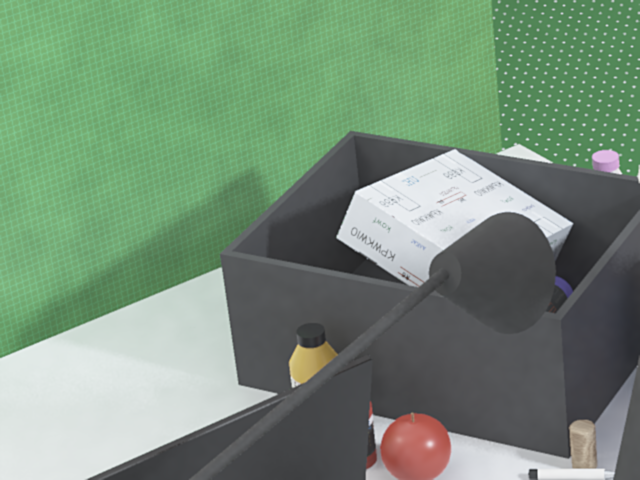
Question: Is pixel <629, 159> more in the foreground than the pen located at <570, 474>? Write 1 for yes and 0 for no.
Answer: 0

Question: Depth estimate for the cylinder located at <583, 445>, please. Answer in a sentence.
Answer: It's roughly 2.36 metres from the lens.

Question: camera to pixel <389, 104> distance pls
Tell me briefly.
Answer: Roughly 2.95 metres from the viewpoint.

Question: Based on this photo, what's the distance between the pen located at <570, 474> and the cylinder located at <583, 445>? Tell me briefly.
Answer: Straight line: 0.03 metres.

Question: Identify whichever of pixel <552, 153> and pixel <273, 72> lies farther from the camera. Answer in a sentence.
Answer: That's pixel <552, 153>.

Question: If I'm looking through this camera, how far away is pixel <326, 249>? Tell me briefly.
Answer: 2.70 metres or so.

Question: Could you estimate how far pixel <533, 189> is from the camera? Answer in a sentence.
Answer: The camera is 2.63 metres from pixel <533, 189>.

